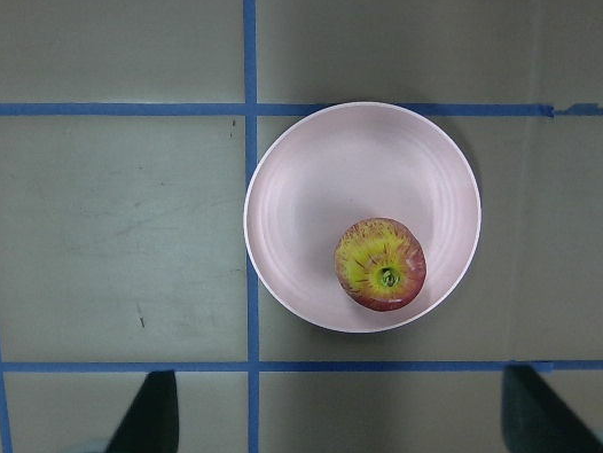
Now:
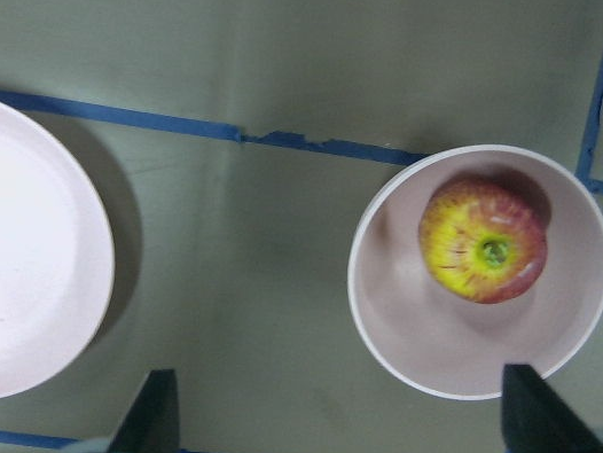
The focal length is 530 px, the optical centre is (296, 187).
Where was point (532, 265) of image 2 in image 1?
out of view
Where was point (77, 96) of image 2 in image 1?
[428, 100]
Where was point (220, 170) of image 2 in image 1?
[536, 139]
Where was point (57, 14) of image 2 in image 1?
[413, 41]
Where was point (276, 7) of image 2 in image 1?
[573, 11]
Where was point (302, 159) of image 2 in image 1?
[597, 122]
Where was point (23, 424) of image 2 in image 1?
[393, 354]
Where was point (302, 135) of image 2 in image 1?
[596, 104]
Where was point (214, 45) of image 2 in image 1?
[528, 46]
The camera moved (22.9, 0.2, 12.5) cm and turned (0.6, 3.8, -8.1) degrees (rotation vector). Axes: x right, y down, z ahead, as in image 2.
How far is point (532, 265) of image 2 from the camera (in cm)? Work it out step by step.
Match in image 1: out of view, so can't triangulate
Depth by eye ≈ 29.5 cm
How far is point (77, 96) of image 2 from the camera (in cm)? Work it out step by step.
Match in image 1: (428, 100)
Lens distortion: small
Corrected for the turn = (428, 100) rotated by (-0.6, -3.8, 8.1) degrees = (401, 124)
Parallax in x = 401 − 77 = 324 px
Pixels from centre = 401 − 296 = 105 px
Depth = (focal length × move right − pixels from centre × move ahead) / parallax = (530 × 22.9 − 105 × 12.5) / 324 = (12137 − 1312.5) / 324 = 10824.5 / 324 = 33.4 cm
